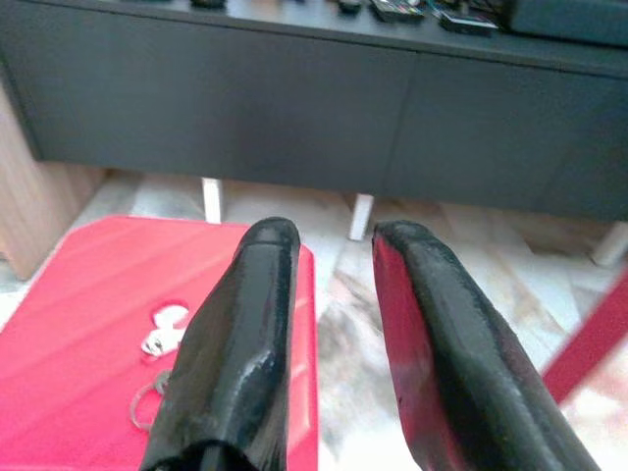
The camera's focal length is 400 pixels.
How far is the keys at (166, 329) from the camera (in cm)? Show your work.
True size ≈ 5.0 cm
Edges: (155, 356), (177, 304)
Size in pixels = √((177 − 155)² + (356 − 304)²) = 56 px
Depth = focal length × true size / size in pixels = 400 × 5.0 / 56 = 35.7 cm
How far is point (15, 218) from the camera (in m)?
0.832
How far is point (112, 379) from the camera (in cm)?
30.8
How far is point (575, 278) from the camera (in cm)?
109.3
